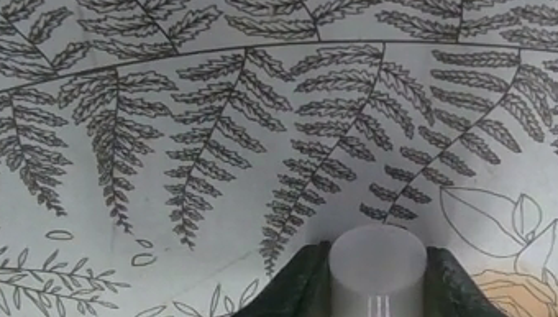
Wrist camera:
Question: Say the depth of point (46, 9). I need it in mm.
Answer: 124 millimeters.

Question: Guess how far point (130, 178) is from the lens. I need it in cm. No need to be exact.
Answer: 14 centimeters.

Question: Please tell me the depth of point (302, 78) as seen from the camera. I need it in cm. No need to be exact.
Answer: 13 centimeters.

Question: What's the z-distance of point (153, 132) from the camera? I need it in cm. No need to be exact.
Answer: 14 centimeters.

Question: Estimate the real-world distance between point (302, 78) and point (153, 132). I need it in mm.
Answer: 30 millimeters.

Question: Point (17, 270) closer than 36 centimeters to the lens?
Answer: Yep.

